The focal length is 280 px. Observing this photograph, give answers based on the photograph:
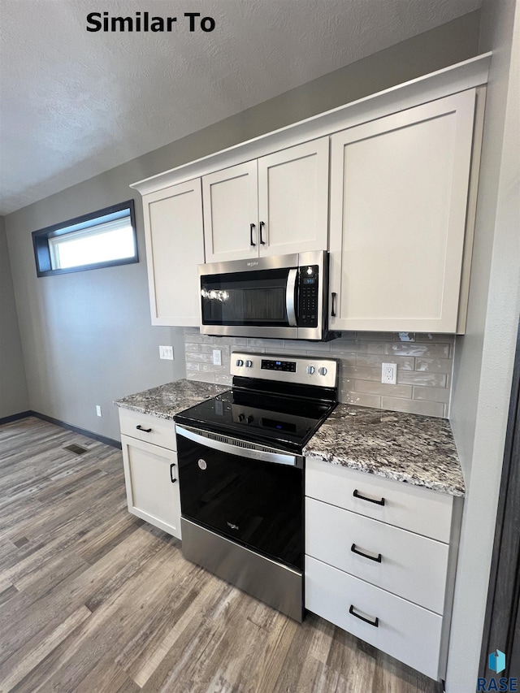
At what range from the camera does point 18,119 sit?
1800 millimetres

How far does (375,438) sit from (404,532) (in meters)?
0.34

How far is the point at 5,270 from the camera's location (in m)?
3.62

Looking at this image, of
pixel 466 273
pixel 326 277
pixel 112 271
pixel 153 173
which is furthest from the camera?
pixel 112 271

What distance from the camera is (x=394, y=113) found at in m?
1.10

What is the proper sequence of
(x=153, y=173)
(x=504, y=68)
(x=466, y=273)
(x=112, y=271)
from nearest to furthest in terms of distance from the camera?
(x=504, y=68)
(x=466, y=273)
(x=153, y=173)
(x=112, y=271)

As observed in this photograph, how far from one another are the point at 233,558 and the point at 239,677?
403 millimetres

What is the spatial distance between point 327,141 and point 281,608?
7.07 feet

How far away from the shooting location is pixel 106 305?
9.11 ft

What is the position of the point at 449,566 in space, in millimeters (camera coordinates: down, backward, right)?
(744, -956, 641)

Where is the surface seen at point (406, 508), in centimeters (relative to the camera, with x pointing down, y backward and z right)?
(57, -100, 52)

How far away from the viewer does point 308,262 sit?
132 cm

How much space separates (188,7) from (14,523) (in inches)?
124

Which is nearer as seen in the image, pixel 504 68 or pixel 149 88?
pixel 504 68

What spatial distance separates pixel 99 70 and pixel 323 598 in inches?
108

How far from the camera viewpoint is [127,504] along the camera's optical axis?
220 cm

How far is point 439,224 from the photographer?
3.55 feet

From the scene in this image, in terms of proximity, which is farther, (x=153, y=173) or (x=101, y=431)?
(x=101, y=431)

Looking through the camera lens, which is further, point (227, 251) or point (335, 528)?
point (227, 251)

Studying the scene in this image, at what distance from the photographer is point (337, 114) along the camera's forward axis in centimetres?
118

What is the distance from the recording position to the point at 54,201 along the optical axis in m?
2.98

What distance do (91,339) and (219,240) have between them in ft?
7.03

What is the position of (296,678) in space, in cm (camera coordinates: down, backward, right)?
(133, -113, 15)
